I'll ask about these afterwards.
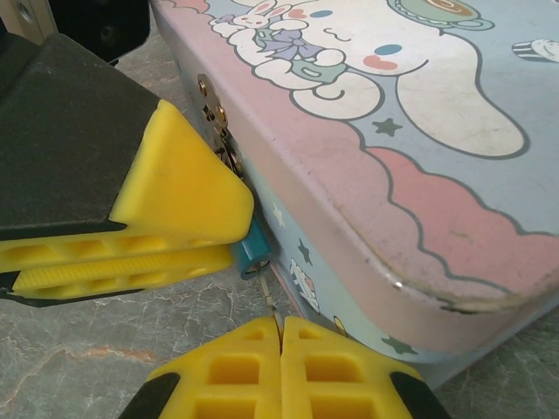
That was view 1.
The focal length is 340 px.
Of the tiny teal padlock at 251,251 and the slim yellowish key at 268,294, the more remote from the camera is the slim yellowish key.
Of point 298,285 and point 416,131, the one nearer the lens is point 416,131.
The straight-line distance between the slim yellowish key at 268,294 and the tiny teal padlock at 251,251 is 3.2 inches.
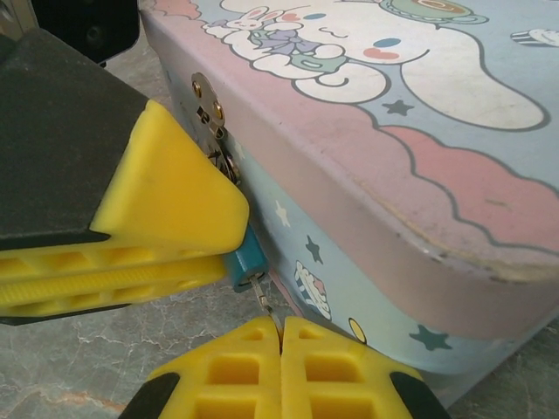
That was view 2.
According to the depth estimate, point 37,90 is 2.9 inches from the camera.
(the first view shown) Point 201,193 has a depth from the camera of 3.4 inches.
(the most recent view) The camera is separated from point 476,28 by 3.3 inches.
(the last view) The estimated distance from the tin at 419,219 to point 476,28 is 2.5 inches.
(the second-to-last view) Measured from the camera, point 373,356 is 2.8 inches away.
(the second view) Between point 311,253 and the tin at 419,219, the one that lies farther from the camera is point 311,253.
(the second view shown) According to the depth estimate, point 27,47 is 3.0 inches from the camera.
